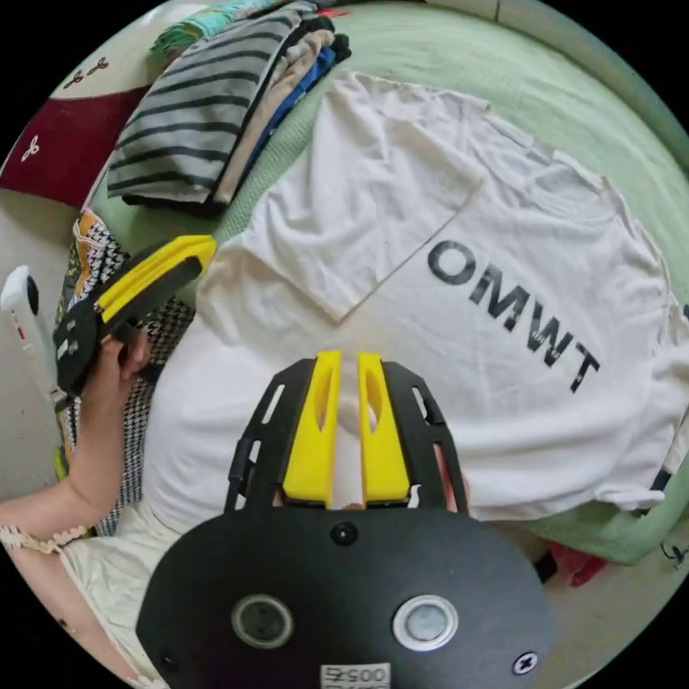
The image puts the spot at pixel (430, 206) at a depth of 18.0 centimeters.
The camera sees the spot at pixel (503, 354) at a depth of 16.1 centimeters.
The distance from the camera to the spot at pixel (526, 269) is 15.7 centimeters.
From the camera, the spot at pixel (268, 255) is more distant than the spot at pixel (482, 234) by 5.2 centimeters.
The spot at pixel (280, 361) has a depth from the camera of 22.0 centimeters.
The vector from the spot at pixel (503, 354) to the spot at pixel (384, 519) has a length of 17.4 centimeters.
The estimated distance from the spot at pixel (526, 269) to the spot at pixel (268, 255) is 24.9 centimeters.
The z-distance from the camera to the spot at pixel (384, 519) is 4.4 centimeters.
